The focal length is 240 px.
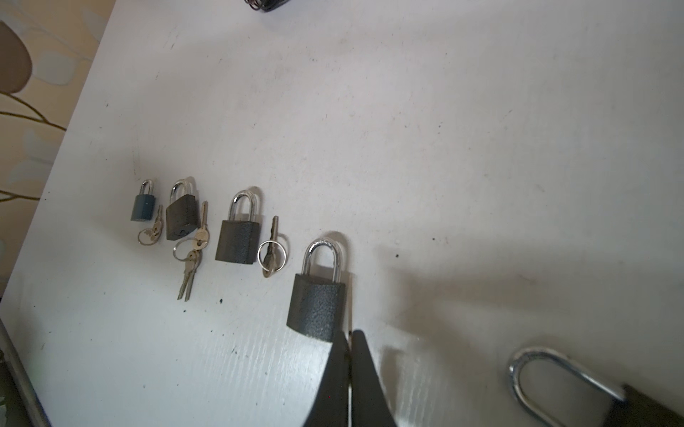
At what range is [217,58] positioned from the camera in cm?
25.8

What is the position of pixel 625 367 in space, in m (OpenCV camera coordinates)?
(0.098, 0.054, 0.085)

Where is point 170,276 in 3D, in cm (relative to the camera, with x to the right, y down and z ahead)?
(-16.2, 5.8, 21.4)

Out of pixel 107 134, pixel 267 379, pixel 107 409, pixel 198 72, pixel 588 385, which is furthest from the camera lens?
pixel 107 134

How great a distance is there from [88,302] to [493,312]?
1.318ft

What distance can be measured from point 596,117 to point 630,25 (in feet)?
0.139

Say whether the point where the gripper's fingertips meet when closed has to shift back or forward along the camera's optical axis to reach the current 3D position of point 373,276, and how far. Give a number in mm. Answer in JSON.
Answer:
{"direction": "forward", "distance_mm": 38}

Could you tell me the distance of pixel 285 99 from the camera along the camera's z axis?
195 millimetres

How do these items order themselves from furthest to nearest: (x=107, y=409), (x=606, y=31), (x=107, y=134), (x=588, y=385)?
(x=107, y=134) > (x=107, y=409) > (x=606, y=31) > (x=588, y=385)

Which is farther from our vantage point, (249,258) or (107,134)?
(107,134)

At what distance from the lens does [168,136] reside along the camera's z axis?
0.884 ft

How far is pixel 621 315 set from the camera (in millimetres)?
88

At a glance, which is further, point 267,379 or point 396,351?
point 267,379

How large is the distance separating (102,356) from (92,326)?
43 mm

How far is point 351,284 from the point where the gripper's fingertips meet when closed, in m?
0.044

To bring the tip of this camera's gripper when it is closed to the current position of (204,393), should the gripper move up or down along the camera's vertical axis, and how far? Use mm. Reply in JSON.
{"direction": "down", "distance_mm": 73}

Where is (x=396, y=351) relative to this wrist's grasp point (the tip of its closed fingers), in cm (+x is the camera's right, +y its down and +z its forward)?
(2.4, 1.7, 2.5)

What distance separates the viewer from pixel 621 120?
10.0 centimetres

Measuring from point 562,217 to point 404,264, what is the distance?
0.070 meters

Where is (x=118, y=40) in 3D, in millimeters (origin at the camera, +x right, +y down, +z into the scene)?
(-417, -279, 427)

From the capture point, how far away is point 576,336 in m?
0.092

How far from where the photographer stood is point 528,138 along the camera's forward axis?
0.113 metres

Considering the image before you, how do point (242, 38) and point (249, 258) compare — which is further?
point (242, 38)

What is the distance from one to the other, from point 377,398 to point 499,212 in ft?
0.301

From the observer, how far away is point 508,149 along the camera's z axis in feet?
0.381

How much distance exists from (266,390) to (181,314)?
4.05 inches

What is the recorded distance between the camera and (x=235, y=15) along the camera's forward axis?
261mm
